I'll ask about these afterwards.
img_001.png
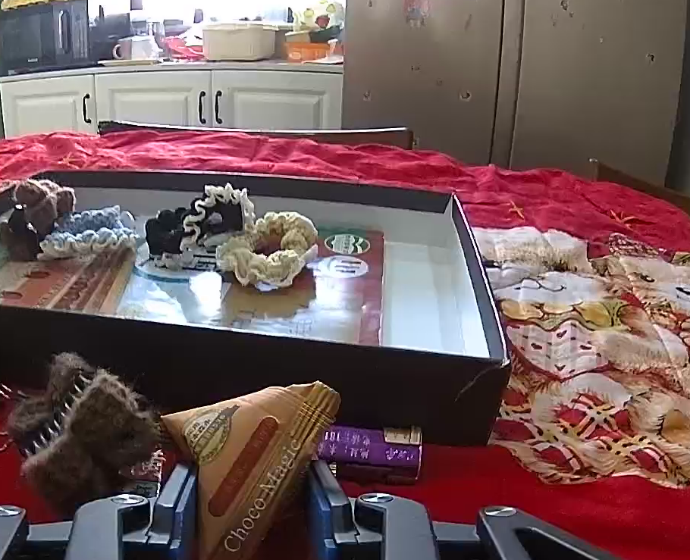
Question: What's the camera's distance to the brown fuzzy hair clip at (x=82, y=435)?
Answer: 4.9 inches

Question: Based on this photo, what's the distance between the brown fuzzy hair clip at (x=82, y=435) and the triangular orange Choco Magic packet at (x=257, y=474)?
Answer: 1.8 inches

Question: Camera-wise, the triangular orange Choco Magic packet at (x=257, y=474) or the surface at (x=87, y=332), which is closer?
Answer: the triangular orange Choco Magic packet at (x=257, y=474)

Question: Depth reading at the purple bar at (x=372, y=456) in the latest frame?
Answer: 7.5 inches

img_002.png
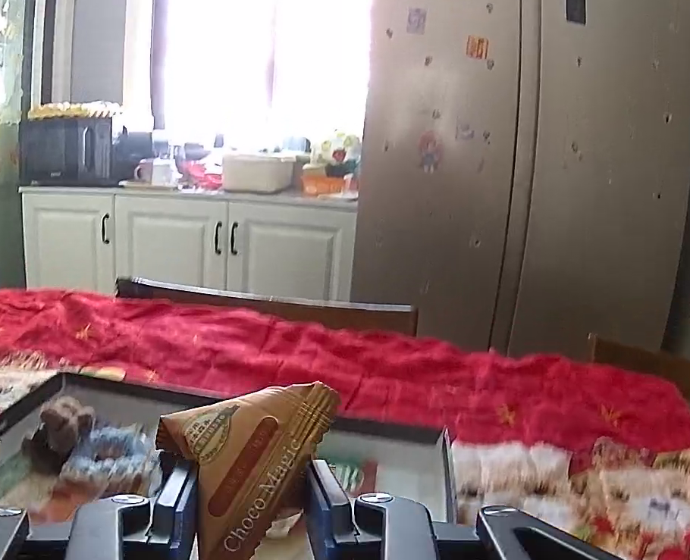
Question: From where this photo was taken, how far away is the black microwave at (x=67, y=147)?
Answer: 76.8 inches

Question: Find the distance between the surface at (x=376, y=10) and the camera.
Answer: 52.9 inches

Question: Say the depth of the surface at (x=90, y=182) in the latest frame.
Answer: 77.1 inches

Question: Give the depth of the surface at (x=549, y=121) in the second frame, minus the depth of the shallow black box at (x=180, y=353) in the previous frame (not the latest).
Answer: 45.5 inches

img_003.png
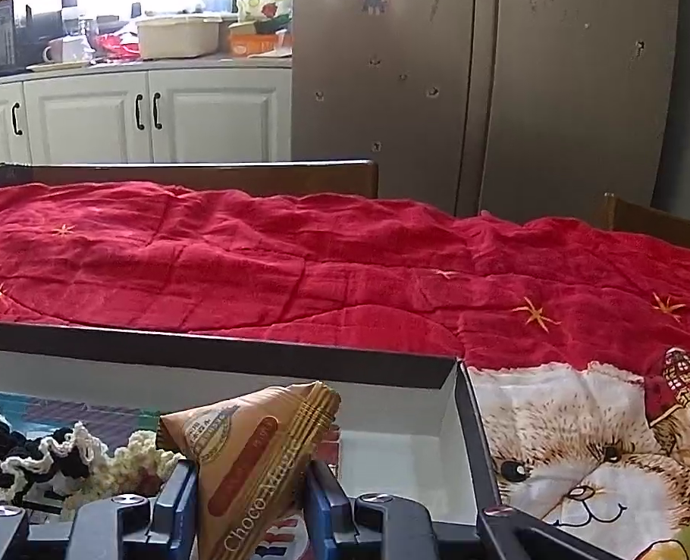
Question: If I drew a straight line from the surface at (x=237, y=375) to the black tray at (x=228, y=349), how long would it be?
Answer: 0.4 inches

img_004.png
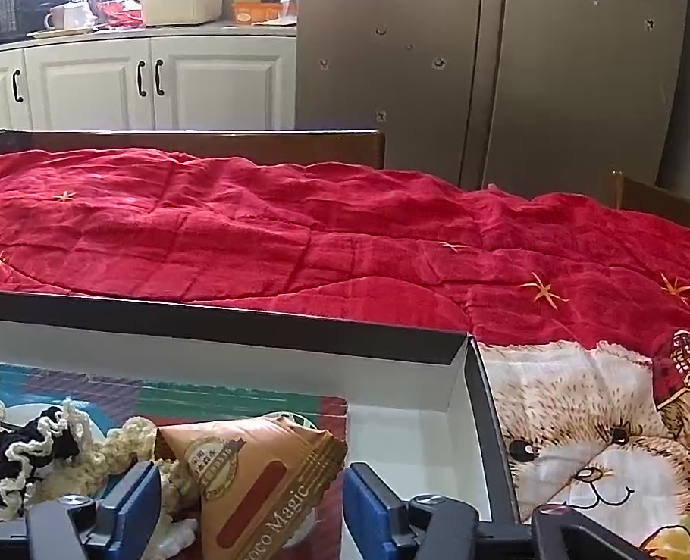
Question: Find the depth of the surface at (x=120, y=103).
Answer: 63.1 inches

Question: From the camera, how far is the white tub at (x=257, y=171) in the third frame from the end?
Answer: 77.4 inches

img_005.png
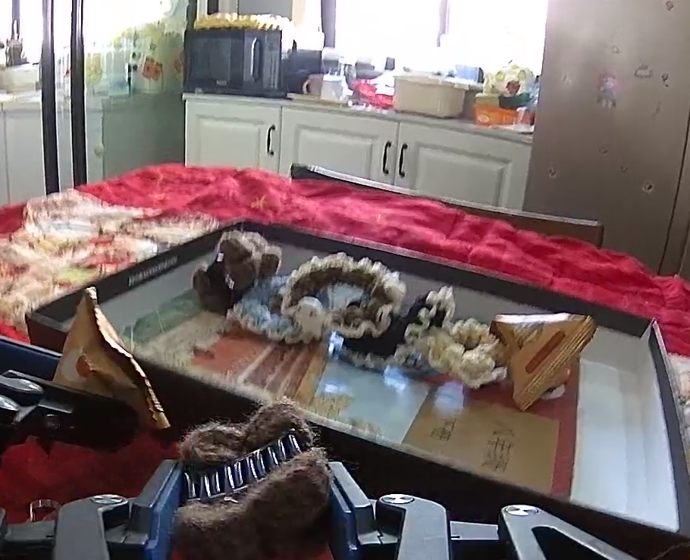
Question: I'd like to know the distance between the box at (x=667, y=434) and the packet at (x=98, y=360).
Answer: 10.3 inches

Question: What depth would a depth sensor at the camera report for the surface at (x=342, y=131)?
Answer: 76.4 inches

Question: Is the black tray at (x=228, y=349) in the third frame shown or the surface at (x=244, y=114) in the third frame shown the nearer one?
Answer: the black tray at (x=228, y=349) in the third frame shown

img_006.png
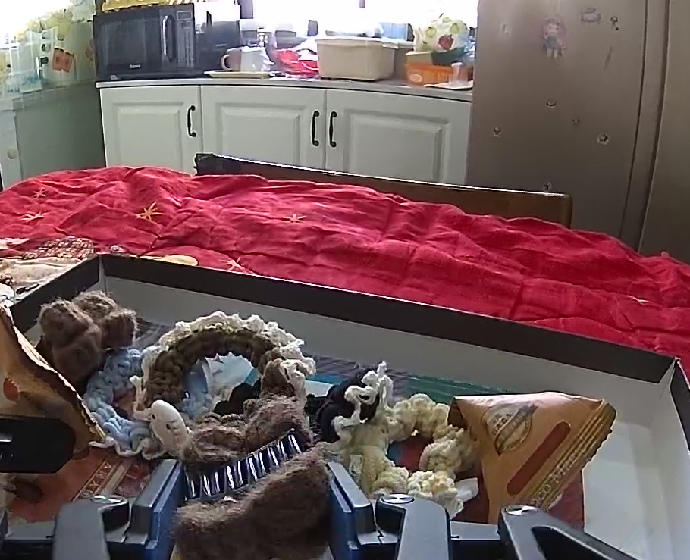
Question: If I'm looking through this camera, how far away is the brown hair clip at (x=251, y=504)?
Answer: 4.5 inches

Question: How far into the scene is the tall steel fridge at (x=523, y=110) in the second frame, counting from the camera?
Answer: 53.5 inches

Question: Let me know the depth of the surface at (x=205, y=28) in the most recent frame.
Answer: 71.0 inches

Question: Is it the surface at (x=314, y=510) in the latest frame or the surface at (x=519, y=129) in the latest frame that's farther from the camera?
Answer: the surface at (x=519, y=129) in the latest frame

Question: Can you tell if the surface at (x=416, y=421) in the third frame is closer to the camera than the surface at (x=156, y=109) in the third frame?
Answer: yes

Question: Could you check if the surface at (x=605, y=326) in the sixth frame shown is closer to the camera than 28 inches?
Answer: yes

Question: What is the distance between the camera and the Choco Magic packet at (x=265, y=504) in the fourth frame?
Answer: 5.7 inches

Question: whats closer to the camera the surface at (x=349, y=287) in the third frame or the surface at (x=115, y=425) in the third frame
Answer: the surface at (x=115, y=425) in the third frame

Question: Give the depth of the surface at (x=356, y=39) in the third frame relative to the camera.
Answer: 46.0 inches

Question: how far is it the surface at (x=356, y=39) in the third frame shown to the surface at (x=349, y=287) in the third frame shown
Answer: 38.3 inches

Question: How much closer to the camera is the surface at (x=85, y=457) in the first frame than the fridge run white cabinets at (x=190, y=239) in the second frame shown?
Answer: 71.5 inches

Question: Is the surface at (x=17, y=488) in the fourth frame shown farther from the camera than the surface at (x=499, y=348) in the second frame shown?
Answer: no

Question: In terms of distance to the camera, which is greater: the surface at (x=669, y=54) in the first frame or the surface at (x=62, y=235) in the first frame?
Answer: the surface at (x=669, y=54) in the first frame

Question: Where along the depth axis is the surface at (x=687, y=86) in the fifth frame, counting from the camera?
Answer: 44.7 inches

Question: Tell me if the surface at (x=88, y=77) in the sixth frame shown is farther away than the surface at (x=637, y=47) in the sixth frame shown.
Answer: yes

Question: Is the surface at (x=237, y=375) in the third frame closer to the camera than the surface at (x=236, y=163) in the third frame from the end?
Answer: yes

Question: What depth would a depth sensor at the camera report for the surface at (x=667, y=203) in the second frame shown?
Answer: 53.2 inches

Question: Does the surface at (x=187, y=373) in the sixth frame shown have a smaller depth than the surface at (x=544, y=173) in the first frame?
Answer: yes

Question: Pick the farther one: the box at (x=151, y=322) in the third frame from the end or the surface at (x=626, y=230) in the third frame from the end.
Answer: the surface at (x=626, y=230) in the third frame from the end

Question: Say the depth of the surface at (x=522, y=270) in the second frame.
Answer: 56.9 inches

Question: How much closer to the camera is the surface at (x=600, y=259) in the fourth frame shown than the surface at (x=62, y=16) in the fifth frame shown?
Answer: 48.6 inches

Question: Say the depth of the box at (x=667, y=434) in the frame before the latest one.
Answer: 9.5 inches

